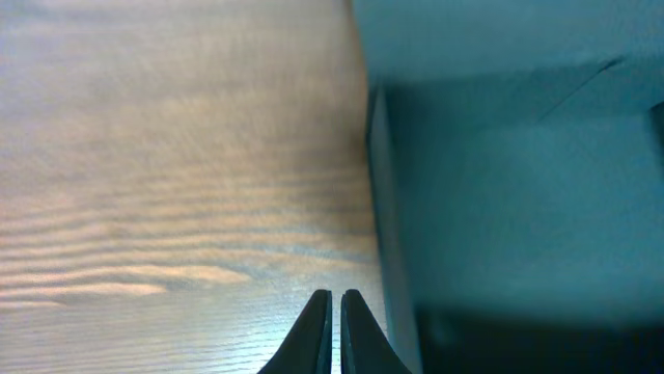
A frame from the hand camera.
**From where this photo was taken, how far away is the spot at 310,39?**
about 261 mm

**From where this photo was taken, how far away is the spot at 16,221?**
about 244 mm

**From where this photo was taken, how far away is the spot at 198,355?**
about 219 mm

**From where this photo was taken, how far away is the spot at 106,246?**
about 236 mm

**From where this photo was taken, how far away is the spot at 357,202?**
about 233 mm

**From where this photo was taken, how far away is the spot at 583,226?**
about 220 mm

